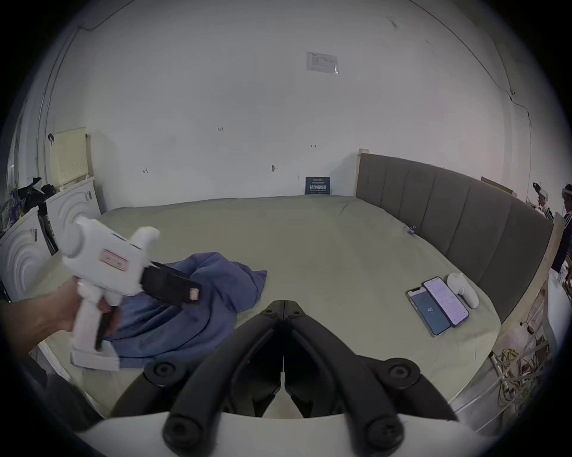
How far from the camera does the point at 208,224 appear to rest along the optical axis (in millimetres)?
701

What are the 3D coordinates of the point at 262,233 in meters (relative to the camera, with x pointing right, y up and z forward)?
(-0.089, -0.016, 0.631)

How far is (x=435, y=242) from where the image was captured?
45.5 cm

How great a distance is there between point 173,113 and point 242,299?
124.4 centimetres

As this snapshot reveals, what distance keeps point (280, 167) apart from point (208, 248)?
0.75 meters

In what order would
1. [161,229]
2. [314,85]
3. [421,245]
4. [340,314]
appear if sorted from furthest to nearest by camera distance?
[314,85] → [161,229] → [421,245] → [340,314]

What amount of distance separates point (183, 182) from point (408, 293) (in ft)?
4.34

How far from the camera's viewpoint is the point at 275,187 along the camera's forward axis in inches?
44.13

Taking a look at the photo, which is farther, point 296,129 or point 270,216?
point 296,129

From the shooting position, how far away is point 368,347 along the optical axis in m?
0.24

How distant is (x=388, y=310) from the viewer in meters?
0.30

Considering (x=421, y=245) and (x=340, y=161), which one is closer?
(x=421, y=245)

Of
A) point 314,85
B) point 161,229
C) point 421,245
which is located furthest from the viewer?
point 314,85

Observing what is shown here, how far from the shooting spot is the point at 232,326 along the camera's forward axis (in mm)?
277

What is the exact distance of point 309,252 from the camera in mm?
511

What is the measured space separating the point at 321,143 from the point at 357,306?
1021 millimetres

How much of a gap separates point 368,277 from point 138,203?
1573mm

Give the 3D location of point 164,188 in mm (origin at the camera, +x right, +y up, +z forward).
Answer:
(-893, 296, 1012)

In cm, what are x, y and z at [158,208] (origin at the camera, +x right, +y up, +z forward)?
(-87.5, 14.3, 94.8)

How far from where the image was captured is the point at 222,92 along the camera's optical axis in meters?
0.81

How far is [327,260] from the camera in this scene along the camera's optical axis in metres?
0.47

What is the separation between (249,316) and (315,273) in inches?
7.81

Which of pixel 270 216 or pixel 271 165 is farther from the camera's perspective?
pixel 271 165
